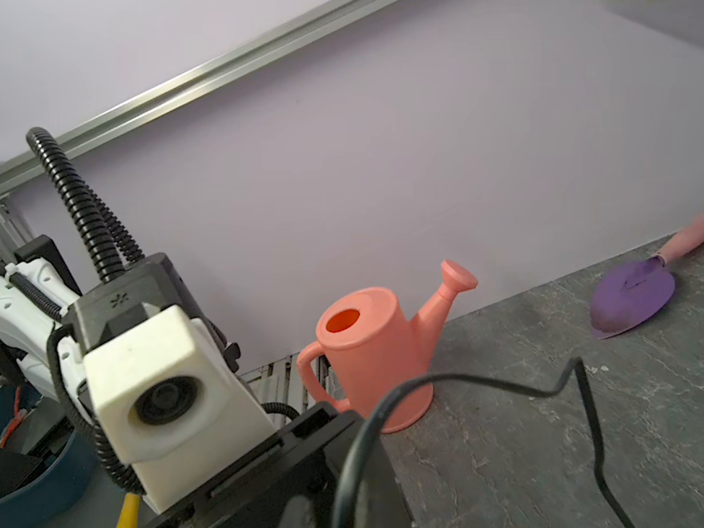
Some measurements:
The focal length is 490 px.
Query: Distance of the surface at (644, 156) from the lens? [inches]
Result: 25in.
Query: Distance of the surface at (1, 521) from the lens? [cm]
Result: 60cm.
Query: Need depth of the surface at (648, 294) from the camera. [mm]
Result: 526mm.
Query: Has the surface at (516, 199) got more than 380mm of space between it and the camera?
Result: Yes.
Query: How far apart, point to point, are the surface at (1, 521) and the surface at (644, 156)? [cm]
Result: 91cm.
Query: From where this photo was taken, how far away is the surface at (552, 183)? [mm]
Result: 634mm.
